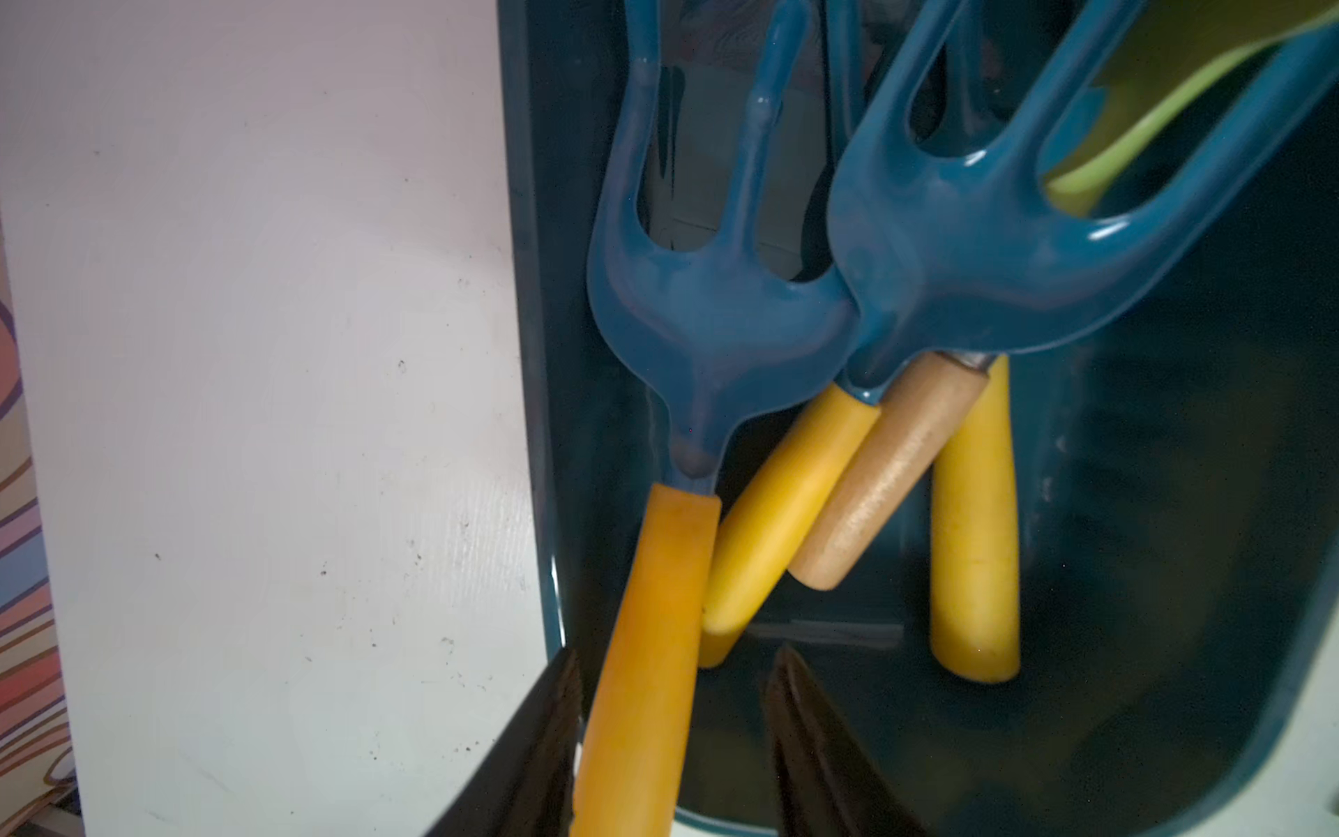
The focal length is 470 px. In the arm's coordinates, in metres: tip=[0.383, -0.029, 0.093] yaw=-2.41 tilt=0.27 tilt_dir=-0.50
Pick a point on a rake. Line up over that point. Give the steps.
Rake: pixel (709, 319)
Spot straight below the gripper: (675, 643)
Gap right in the picture ~ 0.006 m
Gap up in the picture ~ 0.067 m
Picture right, in the arm's axes = (cos(yaw), sin(yaw)) = (cos(-2.41), sin(-2.41)) = (-0.744, -0.668)
Picture up, in the arm's axes = (-sin(yaw), cos(yaw)) = (0.668, -0.744)
Move = gap right * picture right + gap up * picture up = 0.006 * (-0.744, -0.668) + 0.067 * (0.668, -0.744) = (0.040, -0.054) m
New position = tip + move = (0.383, -0.029) + (0.040, -0.054) = (0.423, -0.083) m
Length of the move = sqrt(0.040**2 + (-0.054)**2) = 0.067 m
Lined up already (within 0.02 m)? 0.067 >= 0.02, so no
